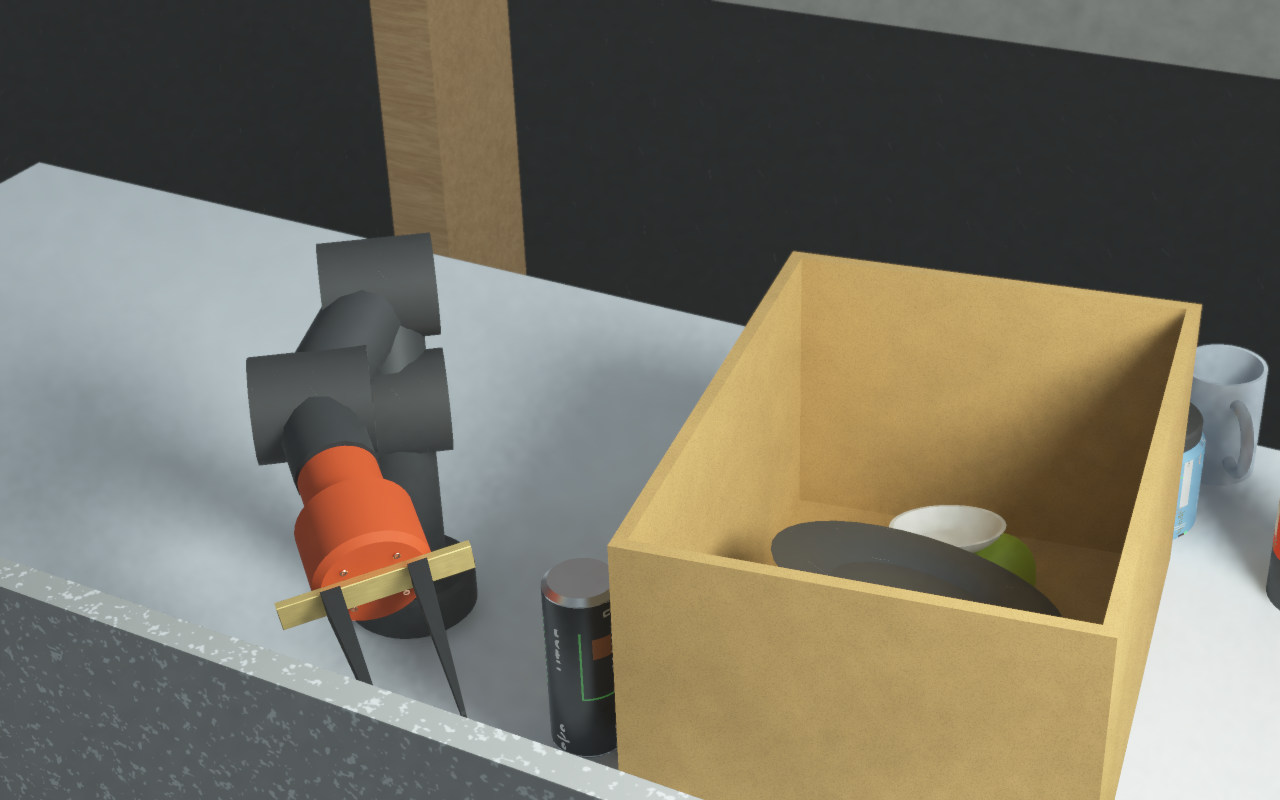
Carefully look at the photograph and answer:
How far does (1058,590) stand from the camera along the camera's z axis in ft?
4.998

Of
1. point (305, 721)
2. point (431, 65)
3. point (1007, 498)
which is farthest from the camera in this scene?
point (431, 65)

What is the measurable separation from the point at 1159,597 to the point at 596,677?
435 mm

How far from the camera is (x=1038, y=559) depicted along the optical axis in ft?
5.111

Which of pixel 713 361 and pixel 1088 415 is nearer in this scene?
pixel 1088 415

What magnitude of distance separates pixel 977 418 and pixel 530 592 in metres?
0.363

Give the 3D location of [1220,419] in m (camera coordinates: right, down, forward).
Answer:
(0.457, 0.015, 1.609)

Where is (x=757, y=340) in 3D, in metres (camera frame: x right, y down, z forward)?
(0.083, -0.042, 1.439)

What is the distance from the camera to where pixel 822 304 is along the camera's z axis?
1.540 meters

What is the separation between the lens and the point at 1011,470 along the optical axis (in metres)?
1.557

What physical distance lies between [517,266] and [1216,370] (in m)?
2.037

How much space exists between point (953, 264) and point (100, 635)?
291.7cm

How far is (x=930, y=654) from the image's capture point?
1.175m

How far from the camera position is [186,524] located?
164.2 cm

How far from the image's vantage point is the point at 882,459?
159.2 cm

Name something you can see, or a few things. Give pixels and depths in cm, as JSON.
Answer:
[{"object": "can", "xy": [579, 657], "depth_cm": 133.5}, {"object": "mug", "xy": [1228, 410], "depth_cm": 160.4}]

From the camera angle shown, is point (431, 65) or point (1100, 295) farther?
point (431, 65)

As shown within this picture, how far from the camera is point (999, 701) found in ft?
3.855
